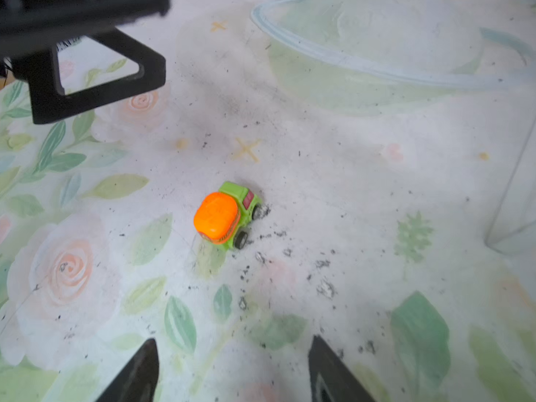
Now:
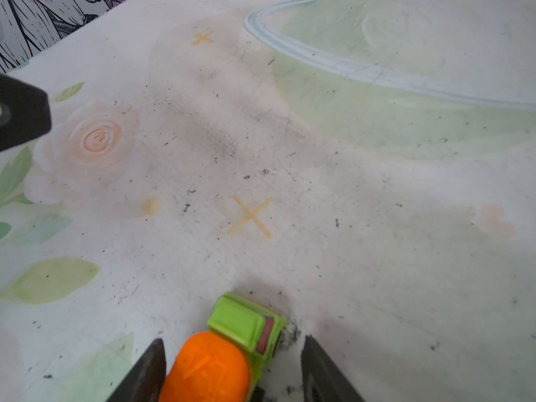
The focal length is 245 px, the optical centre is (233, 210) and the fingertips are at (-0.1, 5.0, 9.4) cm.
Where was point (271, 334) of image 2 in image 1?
[252, 201]
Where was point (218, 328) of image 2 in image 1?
[223, 191]
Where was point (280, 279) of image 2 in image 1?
[261, 184]
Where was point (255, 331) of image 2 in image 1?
[242, 192]
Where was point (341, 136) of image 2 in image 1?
[310, 100]
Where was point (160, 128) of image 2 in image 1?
[186, 93]
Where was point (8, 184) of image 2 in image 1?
[80, 129]
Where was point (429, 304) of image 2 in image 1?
[345, 195]
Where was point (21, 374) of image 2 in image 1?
[105, 234]
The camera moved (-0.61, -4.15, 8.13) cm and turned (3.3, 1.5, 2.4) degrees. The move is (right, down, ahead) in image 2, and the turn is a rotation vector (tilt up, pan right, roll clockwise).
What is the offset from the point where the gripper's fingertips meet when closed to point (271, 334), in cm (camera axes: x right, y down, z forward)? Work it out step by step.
In image 1: (252, 201)
Lens distortion: small
Corrected for the turn = (252, 201) rotated by (-3.3, -1.5, -2.4) degrees = (245, 214)
Parallax in y = 214 - 334 = -120 px
Pixels from centre = 214 - 210 = 4 px
Depth = (focal length · move down - pixels from centre · move ahead) / parallax = (245 · (-4.15) - 4 · 8.13) / (-120) = (-1016.75 - 32.52) / (-120) = -1049.27 / (-120) = 8.7 cm
Right of the camera ≈ 1.3 cm
Down from the camera ≈ 4.1 cm
From the fingertips = (right, down, depth) - fingertips = (1.3, 4.1, 8.7) - (-0.1, 5.0, 9.4) = (1.4, -0.9, -0.7) cm
Between the fingers? maybe
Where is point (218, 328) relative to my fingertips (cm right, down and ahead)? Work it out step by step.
In image 1: (223, 191)
Lens distortion: small, but non-square pixels can throw off triangulation
Depth ≈ 8.8 cm
Right of the camera ≈ -0.5 cm
Down from the camera ≈ 3.9 cm
From the fingertips = (right, down, depth) - fingertips = (-0.5, 3.9, 8.8) - (-0.1, 5.0, 9.4) = (-0.4, -1.1, -0.6) cm
Between the fingers? maybe
